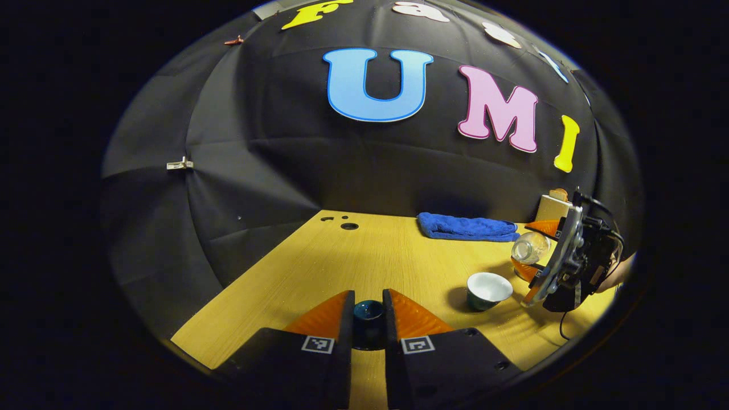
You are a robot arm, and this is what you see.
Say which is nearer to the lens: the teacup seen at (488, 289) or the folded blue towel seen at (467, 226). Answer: The teacup.
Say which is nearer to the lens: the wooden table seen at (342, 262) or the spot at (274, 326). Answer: The spot at (274, 326).
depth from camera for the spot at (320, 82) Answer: I'd estimate 42.6 centimeters.
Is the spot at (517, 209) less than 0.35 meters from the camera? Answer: no
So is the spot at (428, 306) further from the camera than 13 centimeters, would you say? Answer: yes
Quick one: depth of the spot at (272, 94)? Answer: Around 44.1 centimeters.
